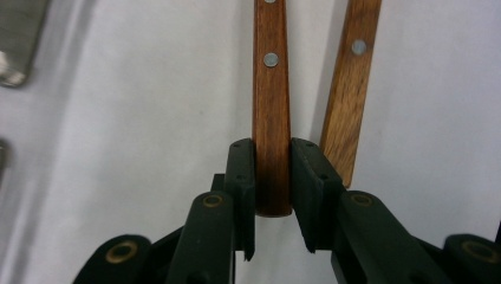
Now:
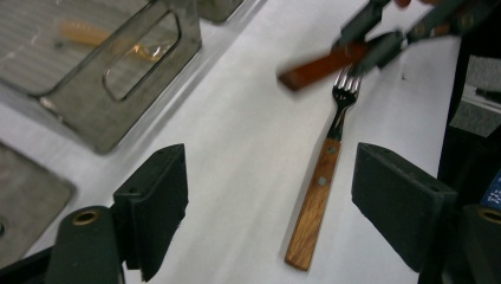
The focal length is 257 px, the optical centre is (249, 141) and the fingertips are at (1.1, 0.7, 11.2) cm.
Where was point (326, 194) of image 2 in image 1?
[368, 67]
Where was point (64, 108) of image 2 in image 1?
out of view
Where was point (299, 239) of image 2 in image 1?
[332, 148]
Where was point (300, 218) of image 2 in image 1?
[330, 115]
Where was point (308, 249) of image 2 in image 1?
[348, 159]
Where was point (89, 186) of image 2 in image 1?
[23, 135]
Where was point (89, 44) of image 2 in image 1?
out of view
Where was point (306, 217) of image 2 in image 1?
[339, 113]
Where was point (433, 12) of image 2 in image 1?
out of view
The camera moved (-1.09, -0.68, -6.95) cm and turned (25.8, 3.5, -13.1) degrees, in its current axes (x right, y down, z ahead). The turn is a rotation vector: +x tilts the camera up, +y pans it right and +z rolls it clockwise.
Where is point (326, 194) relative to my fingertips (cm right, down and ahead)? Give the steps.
In image 1: (368, 67)
Lens distortion: small
Without the rotation = (368, 67) rotated by (-25.8, -3.5, 13.1) degrees = (349, 211)
Parallax in x = 349 - 326 = 23 px
Pixels from centre = 349 - 249 = 100 px
Depth = (focal length · move right - pixels from centre · move ahead) / parallax = (257 · (-1.09) - 100 · (-6.95)) / 23 = (-280.13 - (-695)) / 23 = 414.87 / 23 = 18.0 cm
Right of the camera = (x - centre x) · depth / focal length = (326 - 249) · 18.0 / 257 = 5.4 cm
Down from the camera = (y - centre y) · depth / focal length = (194 - 141) · 18.0 / 257 = 3.7 cm
From the fingertips = (right, down, depth) - fingertips = (5.4, 3.7, 18.0) - (1.1, 0.7, 11.2) = (4.3, 3.0, 6.8) cm
Is that point where the fingertips would close? no
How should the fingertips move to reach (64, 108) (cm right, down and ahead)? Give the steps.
In image 1: out of view, so can't triangulate
Depth by eye ≈ 15.1 cm
Right of the camera = (x - centre x) · depth / focal length = (64 - 249) · 15.1 / 257 = -10.9 cm
Down from the camera = (y - centre y) · depth / focal length = (108 - 141) · 15.1 / 257 = -1.9 cm
From the fingertips = (right, down, depth) - fingertips = (-10.9, -1.9, 15.1) - (1.1, 0.7, 11.2) = (-12.0, -2.6, 3.9) cm
Is that point where the fingertips would close? no
